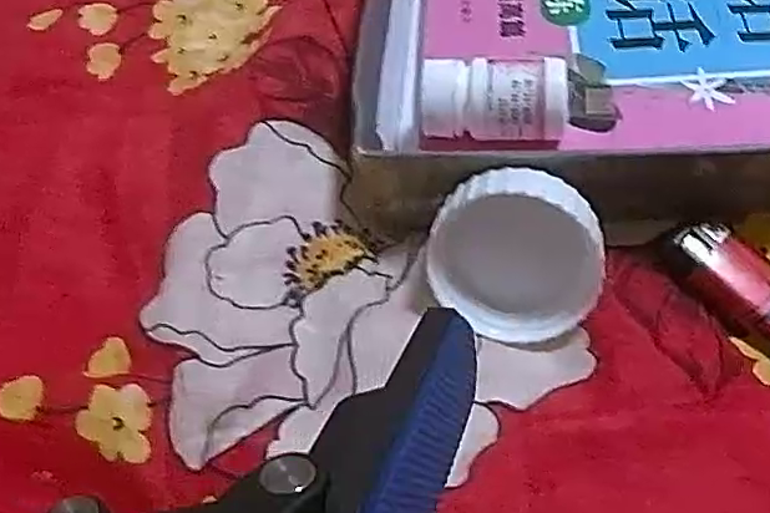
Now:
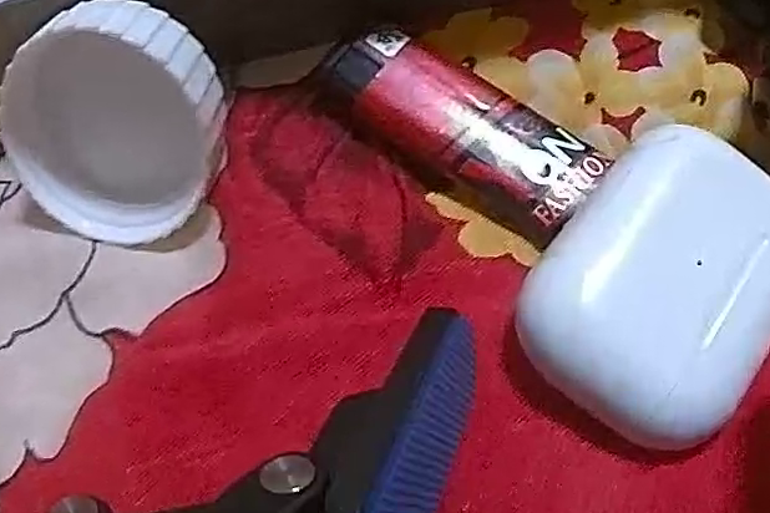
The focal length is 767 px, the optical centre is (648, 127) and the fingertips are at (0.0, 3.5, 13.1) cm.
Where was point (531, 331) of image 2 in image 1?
out of view
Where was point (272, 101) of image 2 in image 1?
[624, 257]
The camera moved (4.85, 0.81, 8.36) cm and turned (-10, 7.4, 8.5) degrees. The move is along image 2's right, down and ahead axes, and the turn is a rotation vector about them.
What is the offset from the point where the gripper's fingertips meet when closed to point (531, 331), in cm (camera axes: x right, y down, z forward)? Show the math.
Same point in image 1: out of view, so can't triangulate
Depth by eye ≈ 12.3 cm
Right of the camera = (x - centre x) * depth / focal length = (531 - 648) * 12.3 / 767 = -1.9 cm
Down from the camera = (y - centre y) * depth / focal length = (331 - 127) * 12.3 / 767 = 3.3 cm
Offset = (right, down, depth) - fingertips = (-1.9, 3.3, 12.3) - (0.0, 3.5, 13.1) = (-1.9, -0.2, -0.8) cm
Between the fingers? yes
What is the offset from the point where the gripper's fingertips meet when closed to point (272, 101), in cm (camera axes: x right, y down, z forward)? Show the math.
Same point in image 1: (624, 257)
Lens distortion: too large to triangulate
Depth by eye ≈ 15.5 cm
Right of the camera ≈ -8.3 cm
Down from the camera ≈ -0.6 cm
Offset = (right, down, depth) - fingertips = (-8.3, -0.6, 15.5) - (0.0, 3.5, 13.1) = (-8.3, -4.1, 2.4) cm
Between the fingers? no
